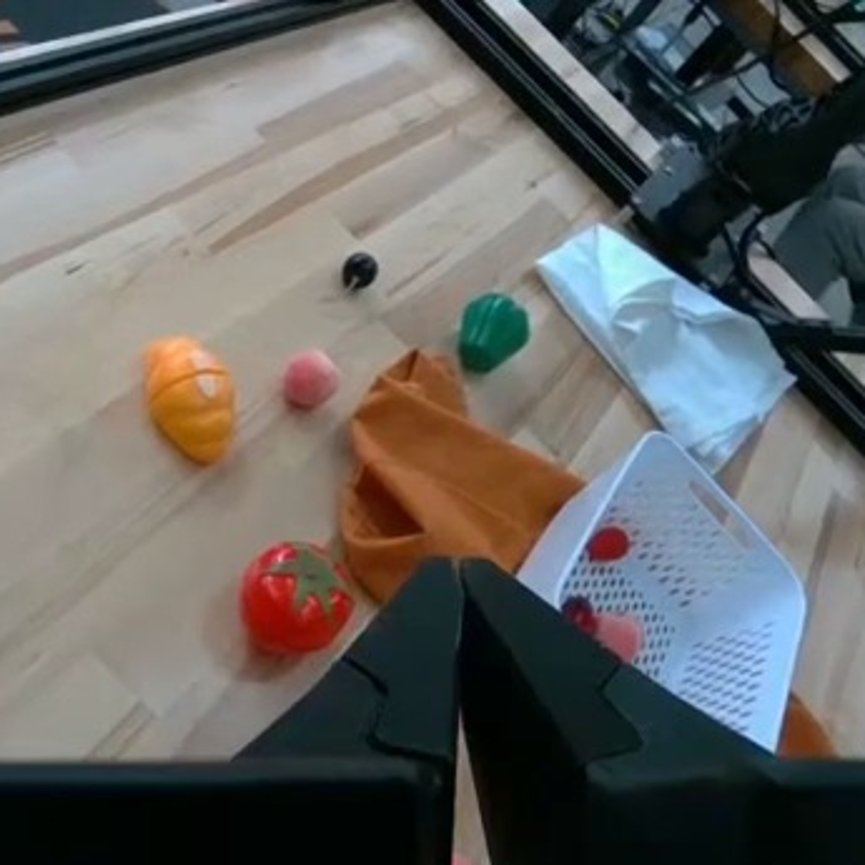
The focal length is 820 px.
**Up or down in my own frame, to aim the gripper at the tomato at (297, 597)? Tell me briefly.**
Move down.

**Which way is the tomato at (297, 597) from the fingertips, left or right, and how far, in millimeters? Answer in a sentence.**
The lateral shift required before the jaws line up with the tomato at (297, 597) is 57 millimeters to the left.

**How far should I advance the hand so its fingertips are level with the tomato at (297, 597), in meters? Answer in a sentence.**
Measured along the approach axis, the fingertips are short of the tomato at (297, 597) by 0.234 meters.

